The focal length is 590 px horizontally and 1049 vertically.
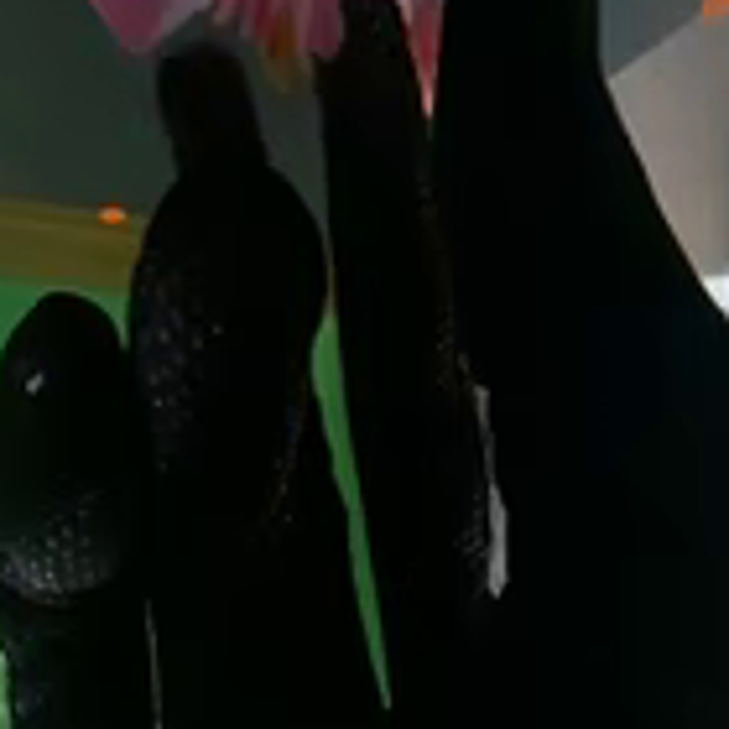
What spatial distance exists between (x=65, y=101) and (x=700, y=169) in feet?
0.94

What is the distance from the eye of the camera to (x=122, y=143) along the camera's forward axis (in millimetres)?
236

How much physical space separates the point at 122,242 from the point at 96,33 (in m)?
0.16

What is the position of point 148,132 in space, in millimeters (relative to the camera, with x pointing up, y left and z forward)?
(54, 89, 233)

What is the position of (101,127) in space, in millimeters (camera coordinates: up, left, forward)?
(54, 106, 225)

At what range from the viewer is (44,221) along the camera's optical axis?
0.966 feet

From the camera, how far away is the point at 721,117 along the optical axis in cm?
26.0

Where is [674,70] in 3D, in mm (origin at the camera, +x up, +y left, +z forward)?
(59, -109, 226)

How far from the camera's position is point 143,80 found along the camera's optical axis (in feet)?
0.67

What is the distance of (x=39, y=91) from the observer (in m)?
0.20

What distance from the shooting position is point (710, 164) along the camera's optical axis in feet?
0.97

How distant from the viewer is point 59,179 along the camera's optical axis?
25.8 cm

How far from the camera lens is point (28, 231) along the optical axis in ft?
1.00

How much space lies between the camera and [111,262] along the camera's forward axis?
351 millimetres
